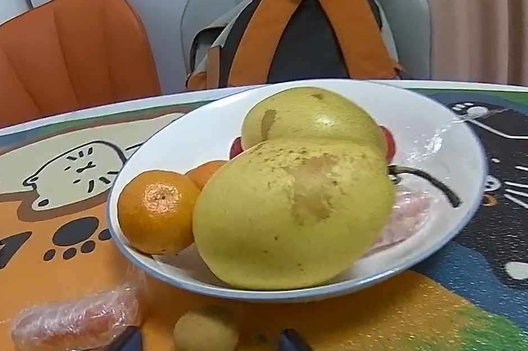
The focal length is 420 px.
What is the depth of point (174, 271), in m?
0.184
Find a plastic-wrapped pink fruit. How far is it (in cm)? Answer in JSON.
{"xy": [75, 323], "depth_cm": 18.7}
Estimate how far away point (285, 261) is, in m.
0.146
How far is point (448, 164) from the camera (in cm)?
19.3
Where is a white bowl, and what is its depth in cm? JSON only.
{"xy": [463, 185], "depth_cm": 16.9}
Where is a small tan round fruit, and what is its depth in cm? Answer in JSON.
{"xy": [204, 337], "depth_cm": 16.5}
